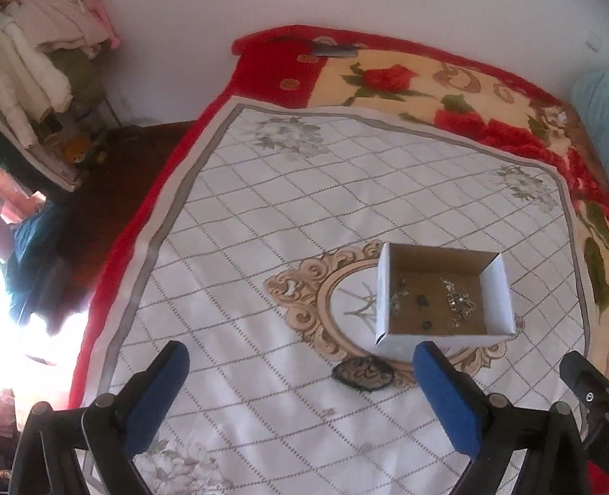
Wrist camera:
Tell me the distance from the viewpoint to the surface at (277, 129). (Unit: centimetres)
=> around 53.1cm
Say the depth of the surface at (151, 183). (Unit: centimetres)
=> around 118.0cm
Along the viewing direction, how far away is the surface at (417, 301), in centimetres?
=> around 35.5cm
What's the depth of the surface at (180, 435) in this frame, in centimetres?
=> around 26.7cm
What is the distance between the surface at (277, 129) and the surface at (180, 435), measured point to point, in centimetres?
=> around 57.3cm
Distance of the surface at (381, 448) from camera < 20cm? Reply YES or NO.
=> NO
